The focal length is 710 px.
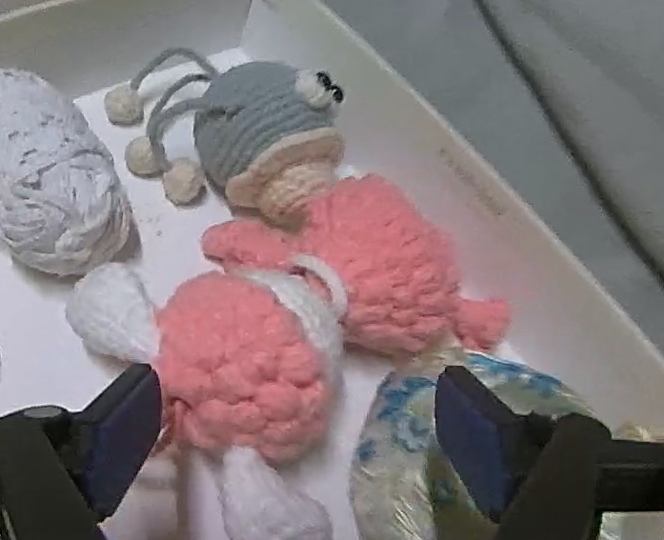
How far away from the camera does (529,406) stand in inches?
8.72

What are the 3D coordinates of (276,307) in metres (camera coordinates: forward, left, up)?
(0.185, 0.014, -0.010)

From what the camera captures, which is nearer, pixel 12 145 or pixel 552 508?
pixel 552 508

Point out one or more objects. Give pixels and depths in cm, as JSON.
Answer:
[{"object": "white yarn ball", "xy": [39, 173], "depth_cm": 20.1}, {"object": "white box", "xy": [533, 230], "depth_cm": 24.4}]

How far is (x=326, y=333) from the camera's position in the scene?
0.191 meters

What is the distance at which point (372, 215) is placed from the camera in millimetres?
221

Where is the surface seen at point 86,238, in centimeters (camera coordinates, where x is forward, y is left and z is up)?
(20.3, 7.3, 0.9)

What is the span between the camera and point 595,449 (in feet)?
0.307

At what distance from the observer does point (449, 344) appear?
0.768 ft

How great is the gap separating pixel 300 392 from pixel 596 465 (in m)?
0.105

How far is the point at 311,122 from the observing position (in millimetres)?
240

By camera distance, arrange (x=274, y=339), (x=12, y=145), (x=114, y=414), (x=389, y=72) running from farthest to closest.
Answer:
(x=389, y=72) > (x=12, y=145) > (x=274, y=339) > (x=114, y=414)

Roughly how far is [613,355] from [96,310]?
0.171m

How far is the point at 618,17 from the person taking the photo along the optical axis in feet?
0.767

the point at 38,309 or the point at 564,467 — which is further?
the point at 38,309

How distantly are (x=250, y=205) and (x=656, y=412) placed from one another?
16.1 cm

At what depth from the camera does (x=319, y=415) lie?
0.190 m

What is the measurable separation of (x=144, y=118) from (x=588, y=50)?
0.173 metres
